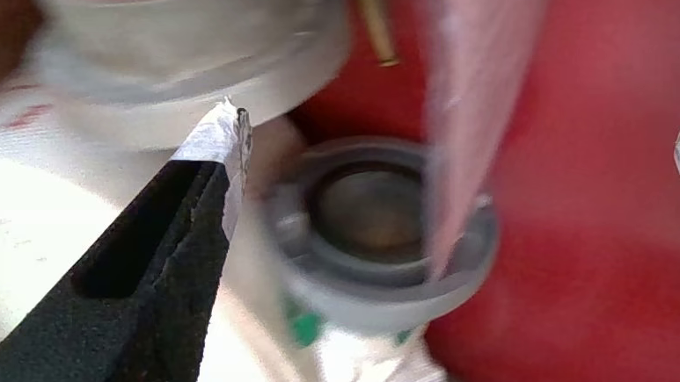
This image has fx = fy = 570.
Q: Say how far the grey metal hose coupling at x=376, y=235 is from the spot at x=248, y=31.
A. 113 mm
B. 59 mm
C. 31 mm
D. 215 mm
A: A
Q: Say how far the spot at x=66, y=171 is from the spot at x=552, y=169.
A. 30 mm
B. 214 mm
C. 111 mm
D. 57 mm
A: B
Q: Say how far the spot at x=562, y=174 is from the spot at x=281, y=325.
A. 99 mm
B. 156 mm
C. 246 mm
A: B
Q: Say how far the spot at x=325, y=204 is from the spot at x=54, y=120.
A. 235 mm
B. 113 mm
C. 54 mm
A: B
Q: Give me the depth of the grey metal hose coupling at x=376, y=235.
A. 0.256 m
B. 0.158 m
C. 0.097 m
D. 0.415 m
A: A
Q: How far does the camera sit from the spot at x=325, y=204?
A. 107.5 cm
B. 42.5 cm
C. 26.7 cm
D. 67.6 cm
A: C
